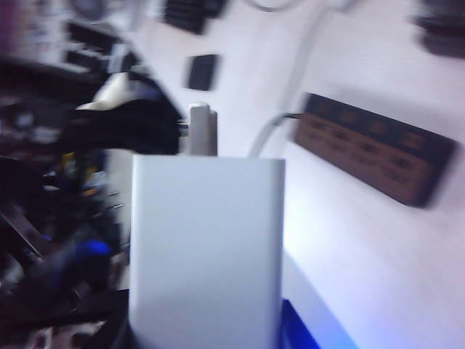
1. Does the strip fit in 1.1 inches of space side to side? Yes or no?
No
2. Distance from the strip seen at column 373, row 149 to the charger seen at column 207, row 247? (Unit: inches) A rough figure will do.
12 inches
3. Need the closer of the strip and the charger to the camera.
The charger
